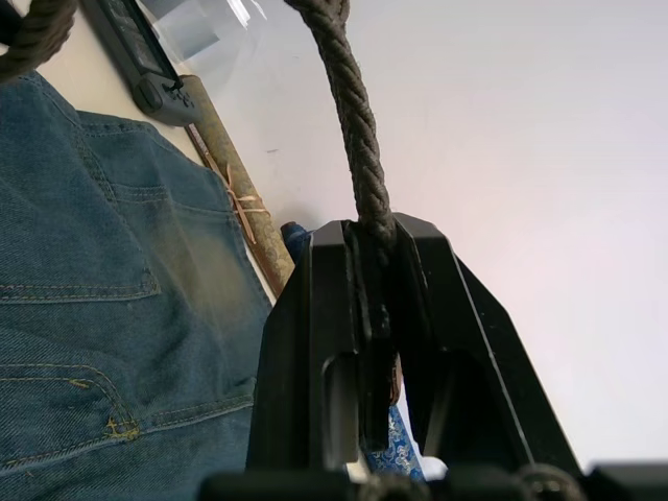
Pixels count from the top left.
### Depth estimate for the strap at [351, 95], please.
7.8 centimetres

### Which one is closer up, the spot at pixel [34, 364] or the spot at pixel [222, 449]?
the spot at pixel [34, 364]

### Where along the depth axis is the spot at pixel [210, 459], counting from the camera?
23.7 centimetres

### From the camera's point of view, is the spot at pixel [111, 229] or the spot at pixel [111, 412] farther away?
the spot at pixel [111, 229]

